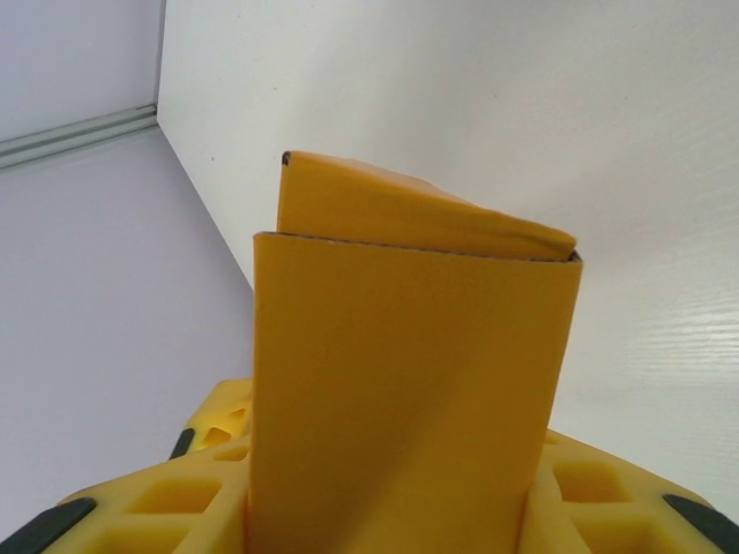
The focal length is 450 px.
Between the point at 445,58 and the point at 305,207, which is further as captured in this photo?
the point at 445,58

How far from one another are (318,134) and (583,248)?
10.17 inches

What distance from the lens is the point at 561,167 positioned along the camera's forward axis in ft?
0.808

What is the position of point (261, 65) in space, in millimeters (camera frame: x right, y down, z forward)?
(-107, -204, 433)

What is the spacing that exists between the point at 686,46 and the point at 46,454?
32.41 inches

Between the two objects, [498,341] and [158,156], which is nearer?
[498,341]

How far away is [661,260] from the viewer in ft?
0.745

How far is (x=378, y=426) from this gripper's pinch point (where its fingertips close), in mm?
32

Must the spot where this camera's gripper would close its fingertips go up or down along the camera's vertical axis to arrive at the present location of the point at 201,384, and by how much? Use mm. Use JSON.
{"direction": "down", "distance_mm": 145}

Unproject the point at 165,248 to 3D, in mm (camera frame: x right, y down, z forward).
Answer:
(-349, -47, 760)

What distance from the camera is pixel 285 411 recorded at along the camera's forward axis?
0.210ft

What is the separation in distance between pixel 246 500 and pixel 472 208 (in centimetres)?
5.5

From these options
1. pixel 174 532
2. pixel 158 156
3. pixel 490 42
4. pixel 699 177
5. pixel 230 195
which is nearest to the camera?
pixel 174 532

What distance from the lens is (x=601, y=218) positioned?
0.795 feet

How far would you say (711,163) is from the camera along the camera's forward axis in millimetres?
192

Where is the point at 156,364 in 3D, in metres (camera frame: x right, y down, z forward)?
(-0.346, 0.141, 0.720)

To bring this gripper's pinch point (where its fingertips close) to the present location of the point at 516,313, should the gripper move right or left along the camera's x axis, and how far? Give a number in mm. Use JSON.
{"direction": "right", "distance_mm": 19}

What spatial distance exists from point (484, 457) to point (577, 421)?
0.300 m

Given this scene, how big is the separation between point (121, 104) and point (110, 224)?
195 mm

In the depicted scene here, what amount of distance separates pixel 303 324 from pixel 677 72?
208 mm

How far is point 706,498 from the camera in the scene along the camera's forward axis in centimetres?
27.0

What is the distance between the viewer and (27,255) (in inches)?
26.39

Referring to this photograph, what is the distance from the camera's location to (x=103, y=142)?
0.745 m

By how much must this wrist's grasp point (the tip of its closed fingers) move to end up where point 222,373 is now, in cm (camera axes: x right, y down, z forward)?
(-25.5, 12.9, 67.0)

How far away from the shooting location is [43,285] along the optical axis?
67.2 centimetres

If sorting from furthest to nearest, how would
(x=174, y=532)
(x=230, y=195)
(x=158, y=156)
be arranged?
(x=158, y=156), (x=230, y=195), (x=174, y=532)

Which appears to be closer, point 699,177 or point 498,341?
point 498,341
